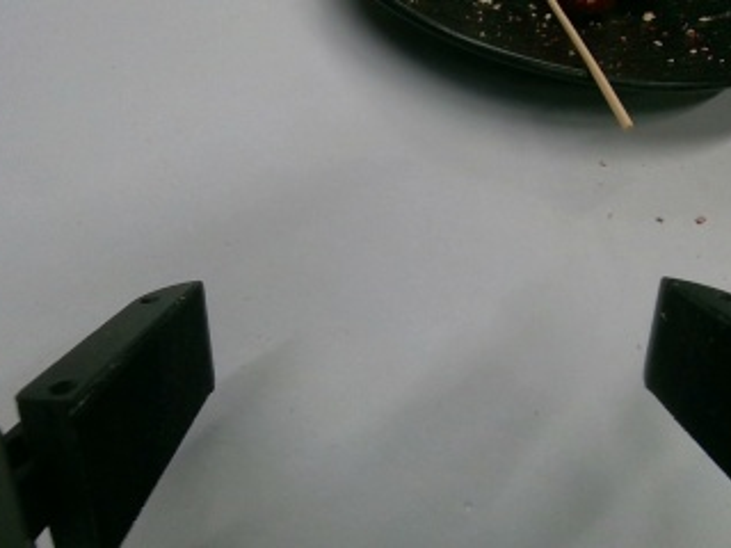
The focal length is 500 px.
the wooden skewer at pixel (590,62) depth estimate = 6.2 in.
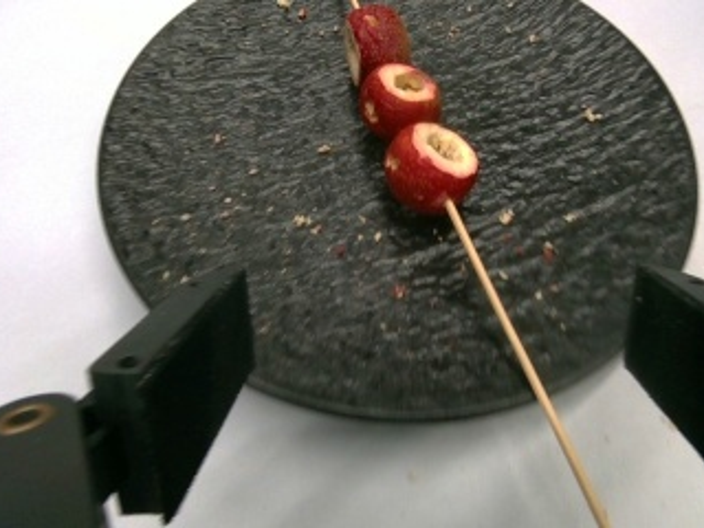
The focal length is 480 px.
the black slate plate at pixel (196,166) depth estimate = 6.7 in.
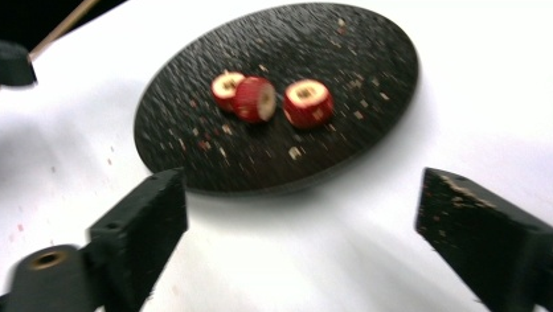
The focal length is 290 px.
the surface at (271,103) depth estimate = 7.7 in.
